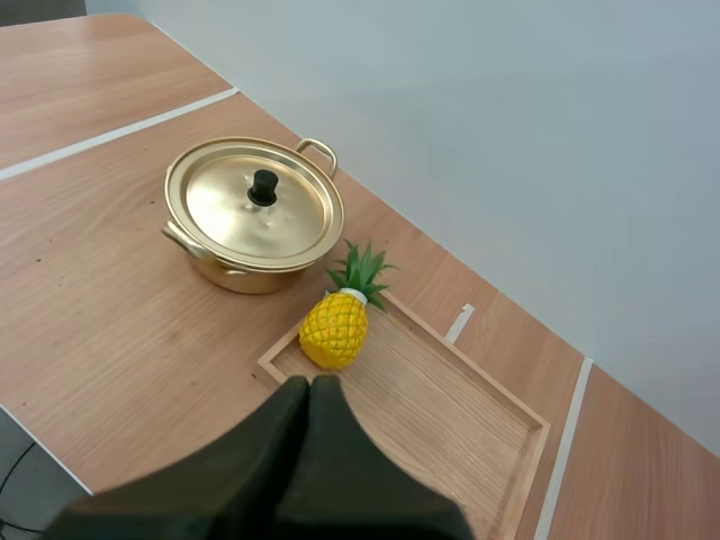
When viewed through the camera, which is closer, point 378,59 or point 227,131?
point 378,59

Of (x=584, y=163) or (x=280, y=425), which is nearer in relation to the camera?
(x=280, y=425)

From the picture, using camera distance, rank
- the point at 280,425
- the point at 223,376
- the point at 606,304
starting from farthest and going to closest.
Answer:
the point at 606,304 → the point at 223,376 → the point at 280,425

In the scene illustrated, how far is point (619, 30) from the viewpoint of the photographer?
14.32 inches

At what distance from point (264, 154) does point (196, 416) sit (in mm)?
271

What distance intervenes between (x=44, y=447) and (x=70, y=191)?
0.827ft

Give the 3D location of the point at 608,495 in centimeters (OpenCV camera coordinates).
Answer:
(25.4, 22.9, 44.6)

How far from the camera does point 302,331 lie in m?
0.384

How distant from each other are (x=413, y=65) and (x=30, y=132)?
0.418 meters

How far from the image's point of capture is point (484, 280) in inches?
22.76

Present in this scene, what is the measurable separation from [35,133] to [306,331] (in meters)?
0.372

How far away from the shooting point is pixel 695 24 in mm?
337

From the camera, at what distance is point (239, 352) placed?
0.399m

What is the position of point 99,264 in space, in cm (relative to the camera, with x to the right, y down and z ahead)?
(-24.4, -0.9, 40.1)

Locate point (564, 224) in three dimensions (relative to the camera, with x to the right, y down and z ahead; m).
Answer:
(0.224, -0.056, 0.482)

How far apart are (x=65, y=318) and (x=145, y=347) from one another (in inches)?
2.69

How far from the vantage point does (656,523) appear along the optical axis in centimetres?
44.7

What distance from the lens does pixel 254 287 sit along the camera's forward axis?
41.9cm

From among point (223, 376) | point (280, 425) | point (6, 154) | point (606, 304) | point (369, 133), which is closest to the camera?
point (280, 425)

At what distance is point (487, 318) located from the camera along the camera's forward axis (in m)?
0.538

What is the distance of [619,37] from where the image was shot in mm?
366

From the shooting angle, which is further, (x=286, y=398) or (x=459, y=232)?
(x=459, y=232)

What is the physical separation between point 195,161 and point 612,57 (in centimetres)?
39.0
